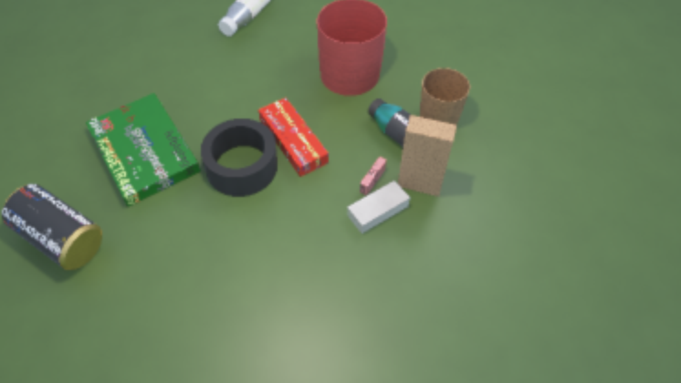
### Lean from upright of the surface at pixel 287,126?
about 89 degrees

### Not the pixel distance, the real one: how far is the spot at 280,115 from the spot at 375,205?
about 20.5 cm

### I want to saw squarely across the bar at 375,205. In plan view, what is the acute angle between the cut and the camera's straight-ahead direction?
about 34 degrees

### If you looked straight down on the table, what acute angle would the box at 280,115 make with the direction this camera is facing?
about 33 degrees

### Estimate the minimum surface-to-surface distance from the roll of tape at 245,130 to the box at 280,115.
about 1.1 cm

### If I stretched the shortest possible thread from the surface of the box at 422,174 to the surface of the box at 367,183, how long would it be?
about 2.3 cm

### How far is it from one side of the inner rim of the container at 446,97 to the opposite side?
about 6.5 cm

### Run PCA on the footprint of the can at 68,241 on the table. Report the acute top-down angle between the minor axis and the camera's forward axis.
about 32 degrees

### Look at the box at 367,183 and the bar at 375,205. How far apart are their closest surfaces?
about 1.1 cm

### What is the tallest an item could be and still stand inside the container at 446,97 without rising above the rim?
about 7.2 cm

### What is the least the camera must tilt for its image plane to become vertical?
about 56 degrees

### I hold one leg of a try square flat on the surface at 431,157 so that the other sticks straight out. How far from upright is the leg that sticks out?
about 90 degrees

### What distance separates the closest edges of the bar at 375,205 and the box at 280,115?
about 8.7 cm

